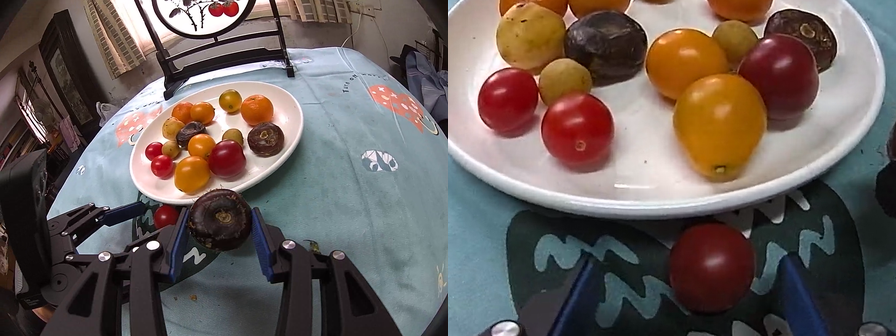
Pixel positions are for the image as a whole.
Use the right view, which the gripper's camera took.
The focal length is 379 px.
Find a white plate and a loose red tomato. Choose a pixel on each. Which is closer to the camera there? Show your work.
White plate: at (861, 115), depth ≈ 15.0 cm
Loose red tomato: at (711, 275), depth ≈ 11.7 cm
Depths: 11.7 < 15.0
Answer: loose red tomato
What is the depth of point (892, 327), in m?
0.126
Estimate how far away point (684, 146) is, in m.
0.144
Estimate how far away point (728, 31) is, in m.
0.188
